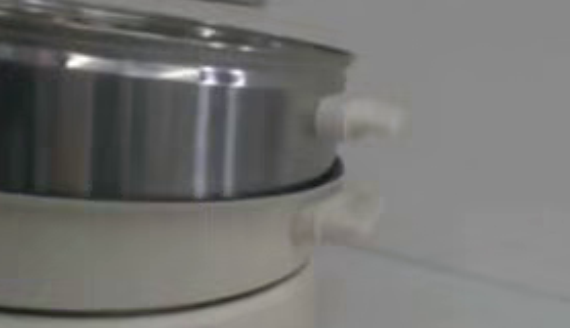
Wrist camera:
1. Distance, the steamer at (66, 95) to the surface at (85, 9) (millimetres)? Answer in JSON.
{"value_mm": 40}
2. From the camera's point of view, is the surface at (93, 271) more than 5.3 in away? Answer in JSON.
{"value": true}
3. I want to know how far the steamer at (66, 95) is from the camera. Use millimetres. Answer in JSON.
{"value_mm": 311}
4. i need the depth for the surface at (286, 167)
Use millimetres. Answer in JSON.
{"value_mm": 368}
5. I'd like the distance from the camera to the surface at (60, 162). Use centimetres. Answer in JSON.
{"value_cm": 31.5}
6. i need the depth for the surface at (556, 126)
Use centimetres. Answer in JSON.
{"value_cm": 63.2}
